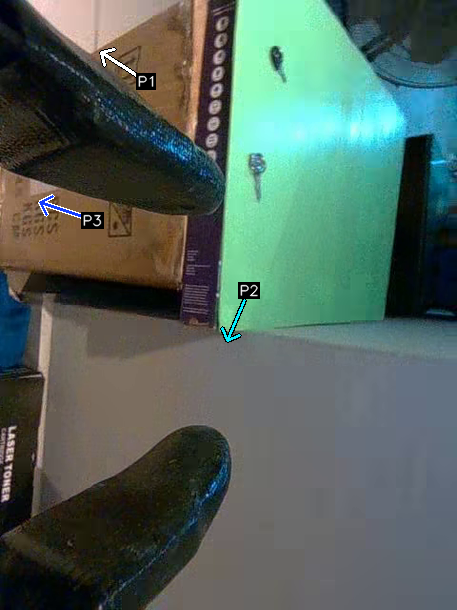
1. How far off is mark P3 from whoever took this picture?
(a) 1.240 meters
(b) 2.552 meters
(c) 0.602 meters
c
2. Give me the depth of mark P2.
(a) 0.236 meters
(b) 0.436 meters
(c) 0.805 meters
b
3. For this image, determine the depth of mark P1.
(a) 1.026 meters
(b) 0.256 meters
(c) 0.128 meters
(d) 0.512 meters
d
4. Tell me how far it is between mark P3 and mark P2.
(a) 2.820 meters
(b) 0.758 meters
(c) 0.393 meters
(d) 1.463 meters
c
